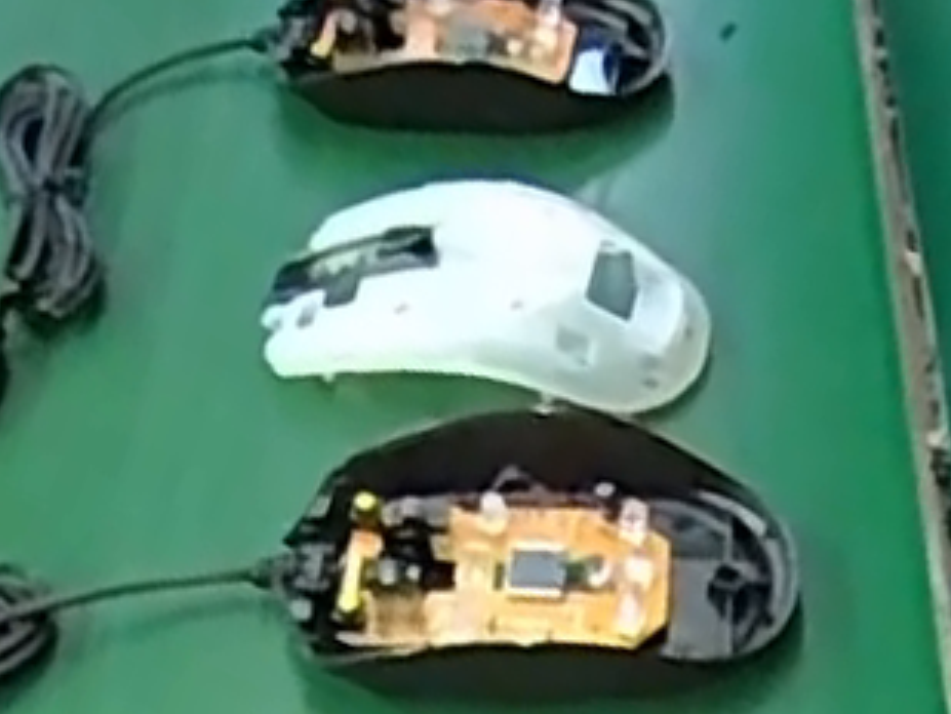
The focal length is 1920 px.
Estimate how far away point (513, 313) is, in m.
0.434
